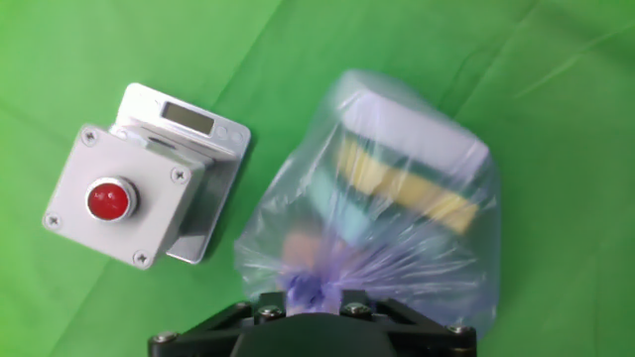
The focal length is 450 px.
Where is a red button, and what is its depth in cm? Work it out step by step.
Position in the image: (109, 198)
Edges: (87, 202), (130, 202)
Size in pixels = 130 − 87 = 43 px
Actual size ≈ 2.5 cm
Distance = focal length × actual size / size in pixels = 450 × 2.5 / 43 = 26.2 cm
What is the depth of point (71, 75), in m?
0.373
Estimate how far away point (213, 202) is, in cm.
37.8
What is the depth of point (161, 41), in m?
0.372
